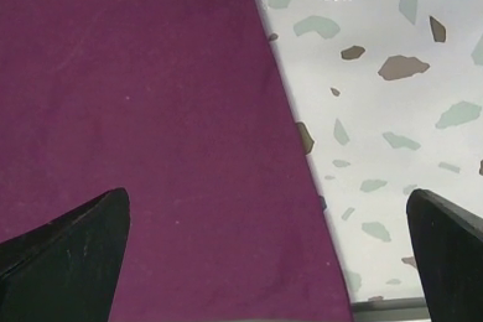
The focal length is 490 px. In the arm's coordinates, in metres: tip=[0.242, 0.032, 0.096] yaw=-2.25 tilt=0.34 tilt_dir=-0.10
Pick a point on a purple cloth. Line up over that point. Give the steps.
Purple cloth: at (68, 47)
Where the gripper would land: (307, 72)
Error right in the image ≈ -0.117 m
Error up in the image ≈ 0.005 m
Image right, in the arm's axes = (cos(yaw), sin(yaw)) = (cos(-2.25), sin(-2.25)) = (-0.628, -0.778)
Image up, in the arm's axes = (-sin(yaw), cos(yaw)) = (0.778, -0.628)
Move = error right · image right + error up · image up = -0.117 · (-0.628, -0.778) + 0.005 · (0.778, -0.628) = (0.077, 0.088) m
New position = tip + move = (0.242, 0.032) + (0.077, 0.088) = (0.319, 0.120) m
Distance to move = √(0.077² + 0.088²) = 0.117 m
Lined up before the move (within 0.02 m)? 0.117 ≥ 0.02, so no
